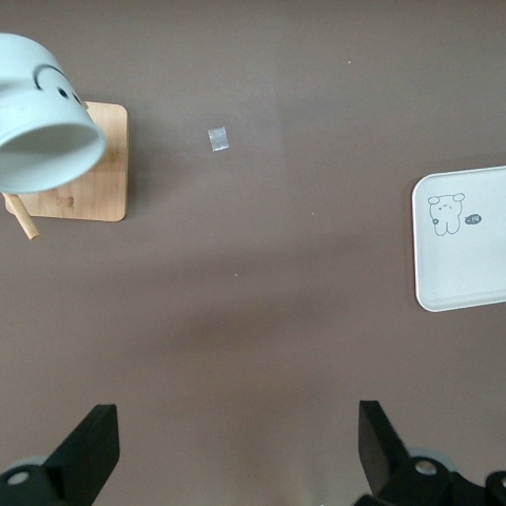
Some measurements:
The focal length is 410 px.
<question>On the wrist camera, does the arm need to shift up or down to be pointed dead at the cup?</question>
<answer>Camera frame says up.</answer>
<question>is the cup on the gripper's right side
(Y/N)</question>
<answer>N</answer>
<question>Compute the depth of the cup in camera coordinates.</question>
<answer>About 26.3 cm.</answer>
